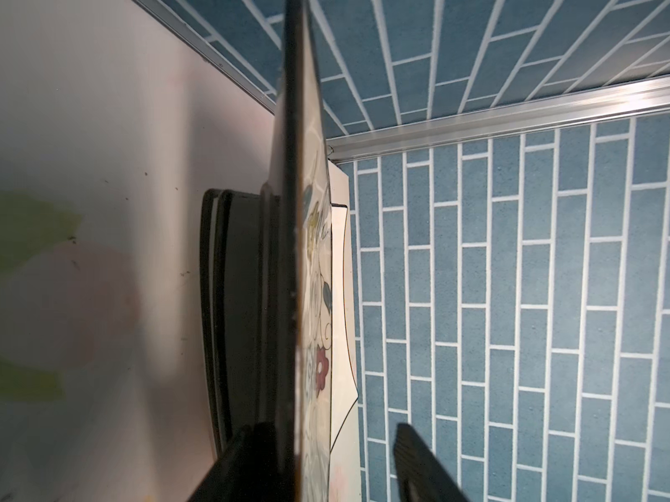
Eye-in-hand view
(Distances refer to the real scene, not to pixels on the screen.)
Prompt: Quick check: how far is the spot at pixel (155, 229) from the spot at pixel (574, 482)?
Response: ~637 millimetres

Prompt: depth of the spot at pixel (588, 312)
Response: ~409 millimetres

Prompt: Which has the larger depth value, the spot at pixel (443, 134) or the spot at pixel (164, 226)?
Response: the spot at pixel (443, 134)

